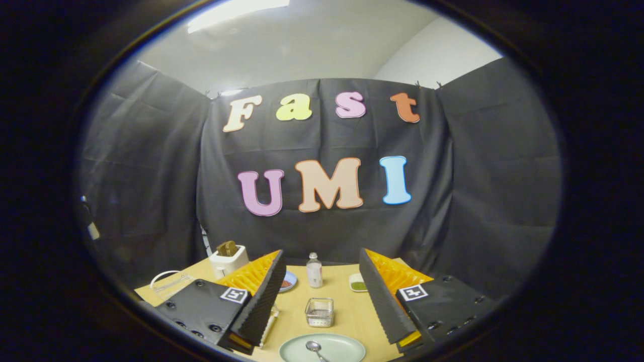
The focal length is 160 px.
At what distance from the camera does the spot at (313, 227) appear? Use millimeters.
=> 893
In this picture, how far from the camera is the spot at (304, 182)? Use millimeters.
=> 909
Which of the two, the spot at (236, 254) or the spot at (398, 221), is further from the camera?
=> spot at (398, 221)
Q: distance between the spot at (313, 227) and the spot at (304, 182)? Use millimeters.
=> 294
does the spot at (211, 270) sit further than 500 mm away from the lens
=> yes
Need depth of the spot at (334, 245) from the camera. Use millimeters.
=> 881
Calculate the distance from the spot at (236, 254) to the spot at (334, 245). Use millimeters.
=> 528
